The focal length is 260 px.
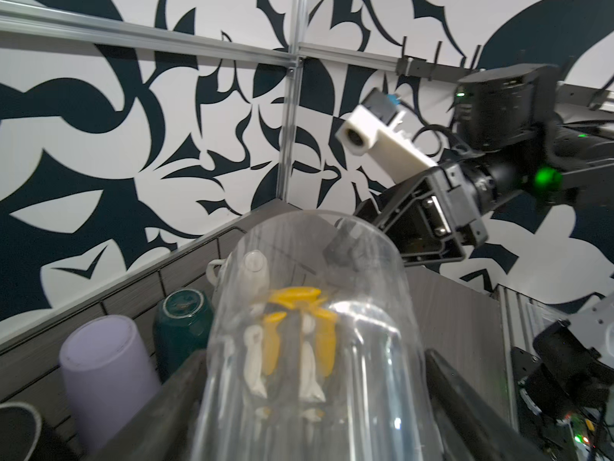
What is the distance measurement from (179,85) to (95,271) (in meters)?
0.39

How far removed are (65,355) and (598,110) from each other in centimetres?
89.0

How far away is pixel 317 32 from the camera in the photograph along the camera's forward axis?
2.338ft

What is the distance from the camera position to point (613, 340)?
33.1 cm

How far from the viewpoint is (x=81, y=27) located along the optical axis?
355 millimetres

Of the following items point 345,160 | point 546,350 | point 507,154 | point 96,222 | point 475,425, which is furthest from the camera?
point 345,160

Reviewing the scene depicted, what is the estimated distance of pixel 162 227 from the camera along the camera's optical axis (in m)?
0.61

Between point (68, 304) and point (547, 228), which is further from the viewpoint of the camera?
point (547, 228)

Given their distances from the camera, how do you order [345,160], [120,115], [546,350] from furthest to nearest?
[345,160]
[120,115]
[546,350]

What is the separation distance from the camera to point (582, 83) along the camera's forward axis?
0.48 m

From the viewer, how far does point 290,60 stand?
726mm

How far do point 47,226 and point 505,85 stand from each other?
0.64m

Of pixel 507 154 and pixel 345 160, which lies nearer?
pixel 507 154

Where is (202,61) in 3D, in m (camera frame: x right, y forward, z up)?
(-0.224, 0.546, 0.342)

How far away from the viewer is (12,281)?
0.42m

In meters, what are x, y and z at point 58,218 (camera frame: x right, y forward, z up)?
(-0.417, 0.441, 0.021)

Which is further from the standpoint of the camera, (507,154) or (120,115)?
(120,115)

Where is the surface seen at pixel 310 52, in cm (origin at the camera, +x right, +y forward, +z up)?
(1.1, 72.1, 47.9)

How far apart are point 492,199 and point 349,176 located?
1.979 ft

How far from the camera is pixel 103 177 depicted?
0.47 m

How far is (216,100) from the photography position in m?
0.61

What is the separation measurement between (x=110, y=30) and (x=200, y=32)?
0.19m

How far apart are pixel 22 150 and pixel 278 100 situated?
0.59 metres
